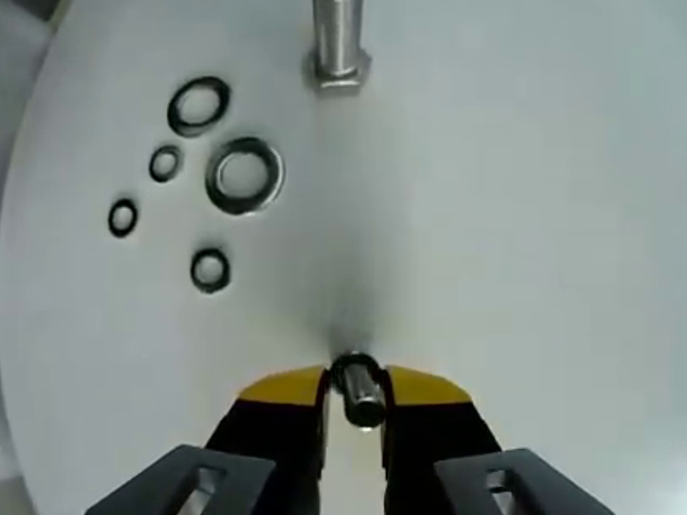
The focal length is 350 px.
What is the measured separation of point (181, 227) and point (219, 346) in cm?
5.4

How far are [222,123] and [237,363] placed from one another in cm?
10.9

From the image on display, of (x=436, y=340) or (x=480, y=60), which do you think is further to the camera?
(x=480, y=60)

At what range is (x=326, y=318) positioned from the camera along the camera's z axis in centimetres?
13.8

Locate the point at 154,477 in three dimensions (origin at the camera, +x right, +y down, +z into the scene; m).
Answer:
(-0.036, 0.045, 0.052)

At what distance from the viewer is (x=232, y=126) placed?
15.1cm

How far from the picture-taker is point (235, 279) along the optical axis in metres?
0.14

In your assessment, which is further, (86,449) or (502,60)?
(502,60)

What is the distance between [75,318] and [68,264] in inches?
1.11

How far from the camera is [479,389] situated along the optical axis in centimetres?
13.3

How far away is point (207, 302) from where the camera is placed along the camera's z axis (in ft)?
0.45

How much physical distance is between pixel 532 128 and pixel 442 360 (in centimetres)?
12.3

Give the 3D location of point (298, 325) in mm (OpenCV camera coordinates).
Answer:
(-18, 27, 137)

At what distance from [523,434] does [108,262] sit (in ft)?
0.68

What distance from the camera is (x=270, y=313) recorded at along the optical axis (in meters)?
0.14

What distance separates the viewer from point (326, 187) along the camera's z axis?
14.6 centimetres

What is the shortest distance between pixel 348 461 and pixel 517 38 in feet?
0.79

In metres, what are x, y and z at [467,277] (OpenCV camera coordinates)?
(0.052, 0.009, 0.141)

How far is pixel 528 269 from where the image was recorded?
142 millimetres

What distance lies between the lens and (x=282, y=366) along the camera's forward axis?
0.13m
